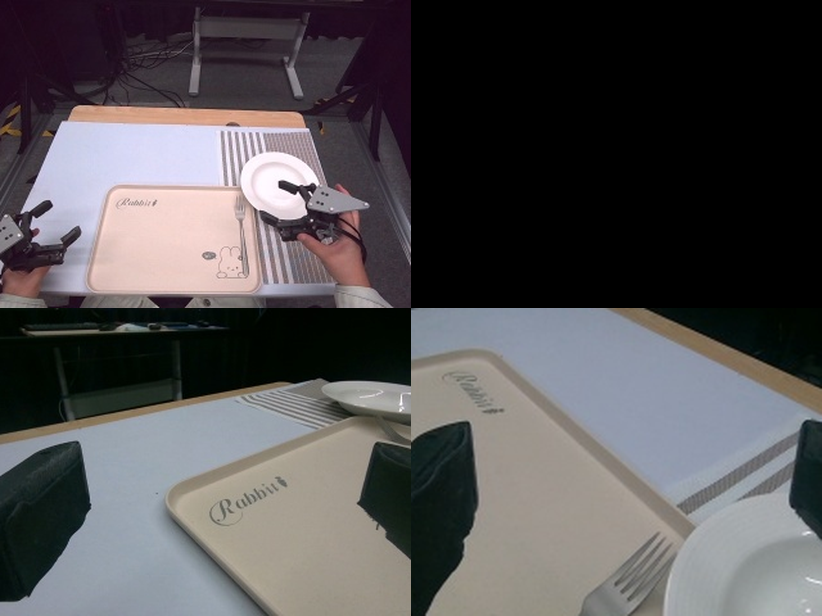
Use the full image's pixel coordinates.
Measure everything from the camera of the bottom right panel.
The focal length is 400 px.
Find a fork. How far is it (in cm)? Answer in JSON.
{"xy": [619, 602], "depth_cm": 22.6}
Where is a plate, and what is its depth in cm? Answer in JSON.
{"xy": [760, 584], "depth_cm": 22.5}
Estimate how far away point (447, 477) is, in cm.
7.6
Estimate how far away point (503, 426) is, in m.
0.363
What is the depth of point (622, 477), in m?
0.308
